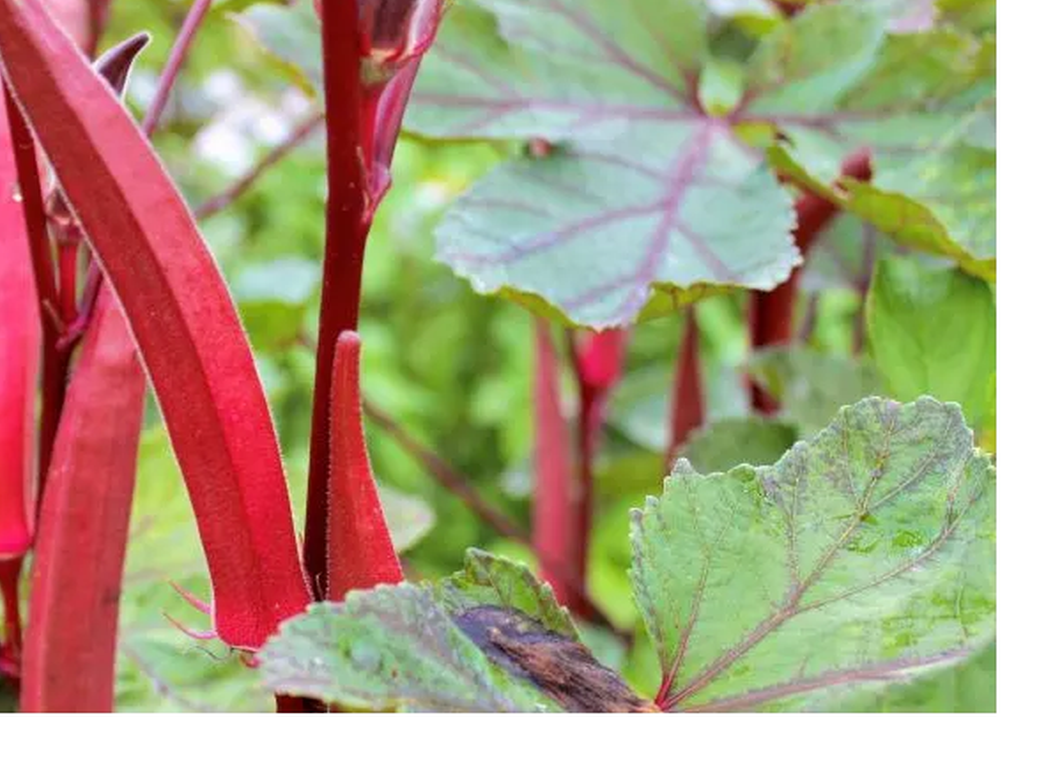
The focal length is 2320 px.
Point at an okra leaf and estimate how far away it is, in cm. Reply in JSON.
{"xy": [445, 650], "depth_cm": 45.3}
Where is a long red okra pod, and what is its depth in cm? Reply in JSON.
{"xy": [153, 289], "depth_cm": 48.0}
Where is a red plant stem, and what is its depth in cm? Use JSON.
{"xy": [342, 172], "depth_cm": 47.2}
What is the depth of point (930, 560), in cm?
48.9
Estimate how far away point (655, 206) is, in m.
0.626
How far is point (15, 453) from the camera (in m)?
0.565
